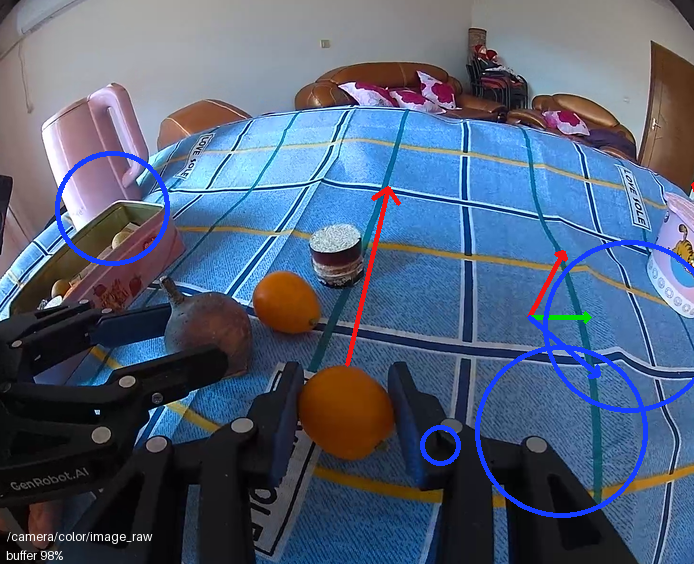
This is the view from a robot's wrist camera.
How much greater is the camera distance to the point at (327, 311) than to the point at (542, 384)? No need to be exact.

Looks like 0.06 m.

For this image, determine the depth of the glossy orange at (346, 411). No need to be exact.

The camera is 0.09 m from the glossy orange at (346, 411).

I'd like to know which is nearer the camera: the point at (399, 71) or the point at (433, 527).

The closer one is the point at (433, 527).

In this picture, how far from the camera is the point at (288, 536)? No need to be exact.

Estimated at 0.08 m.

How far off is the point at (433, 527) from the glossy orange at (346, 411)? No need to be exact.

0.07 m

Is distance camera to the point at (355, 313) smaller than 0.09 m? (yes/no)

No

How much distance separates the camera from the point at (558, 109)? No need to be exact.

That's 2.23 m.

